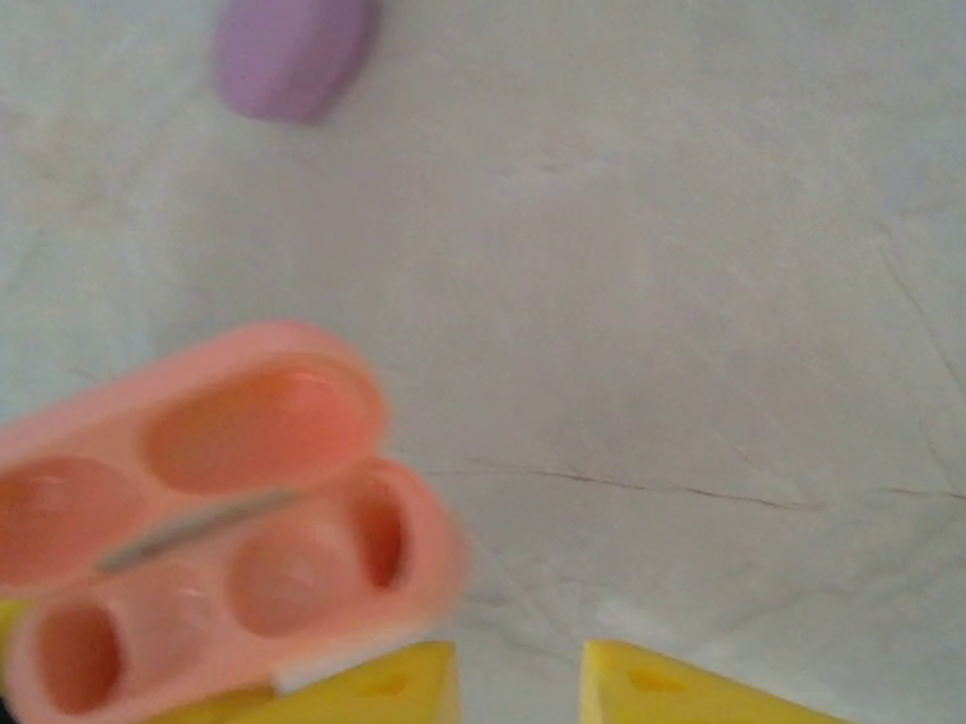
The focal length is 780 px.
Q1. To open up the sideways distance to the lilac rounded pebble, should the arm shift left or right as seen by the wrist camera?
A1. right

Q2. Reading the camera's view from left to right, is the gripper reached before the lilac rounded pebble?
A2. no

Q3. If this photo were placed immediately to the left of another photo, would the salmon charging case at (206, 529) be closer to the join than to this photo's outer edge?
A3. no

